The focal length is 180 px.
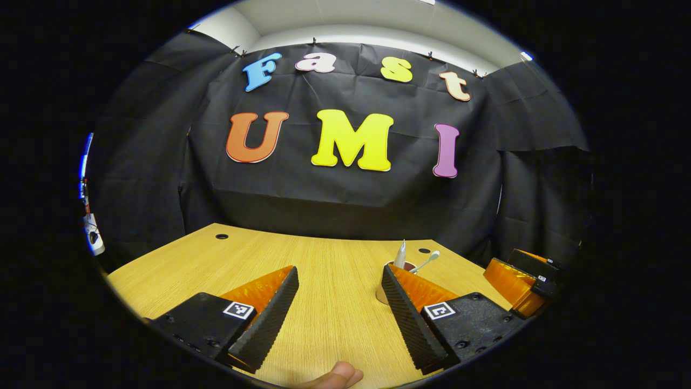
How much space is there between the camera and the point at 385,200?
2.206 feet

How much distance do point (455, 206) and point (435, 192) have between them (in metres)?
0.138

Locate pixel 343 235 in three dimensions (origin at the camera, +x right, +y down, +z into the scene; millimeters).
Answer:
(-2, 172, 688)

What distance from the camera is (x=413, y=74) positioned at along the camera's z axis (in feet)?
1.896

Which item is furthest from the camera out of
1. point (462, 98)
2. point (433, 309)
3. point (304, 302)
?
point (462, 98)

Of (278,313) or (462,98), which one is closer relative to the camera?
(278,313)

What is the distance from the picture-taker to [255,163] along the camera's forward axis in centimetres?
63.1

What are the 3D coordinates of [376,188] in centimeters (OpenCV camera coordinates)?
(12.8, -4.1, 67.1)

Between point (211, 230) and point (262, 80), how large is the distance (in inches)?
32.22

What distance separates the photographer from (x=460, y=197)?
0.658 metres

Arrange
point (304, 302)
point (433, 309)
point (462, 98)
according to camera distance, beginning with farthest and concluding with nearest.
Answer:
point (462, 98), point (304, 302), point (433, 309)

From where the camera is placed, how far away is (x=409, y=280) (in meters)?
0.112

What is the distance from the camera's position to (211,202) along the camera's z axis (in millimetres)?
633

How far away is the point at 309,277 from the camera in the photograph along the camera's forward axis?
411 mm

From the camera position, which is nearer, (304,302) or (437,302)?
(437,302)

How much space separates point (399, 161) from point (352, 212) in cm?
29.8

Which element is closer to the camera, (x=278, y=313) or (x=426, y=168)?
(x=278, y=313)

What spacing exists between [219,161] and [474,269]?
3.816 ft

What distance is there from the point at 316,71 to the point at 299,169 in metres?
0.541

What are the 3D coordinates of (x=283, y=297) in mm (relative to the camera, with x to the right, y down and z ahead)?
(-41, 77, 94)

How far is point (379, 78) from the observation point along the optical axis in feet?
2.009

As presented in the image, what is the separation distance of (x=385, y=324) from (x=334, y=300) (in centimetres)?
13.4

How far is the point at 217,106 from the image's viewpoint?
0.553 m
